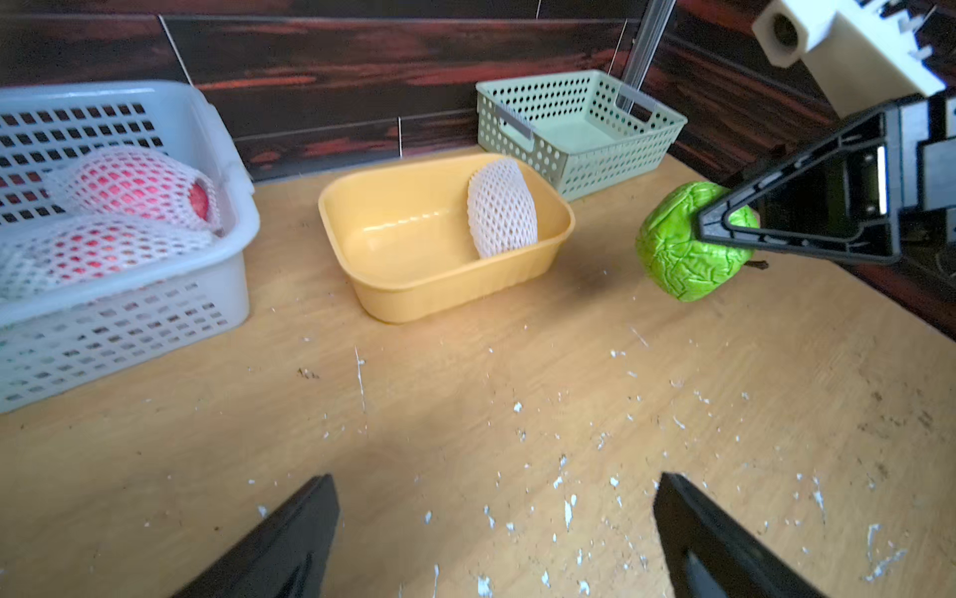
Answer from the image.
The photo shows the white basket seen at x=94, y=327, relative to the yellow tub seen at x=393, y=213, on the left.
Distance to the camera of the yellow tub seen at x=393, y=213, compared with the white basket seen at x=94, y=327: farther.
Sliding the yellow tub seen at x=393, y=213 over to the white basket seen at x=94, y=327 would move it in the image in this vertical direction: down.
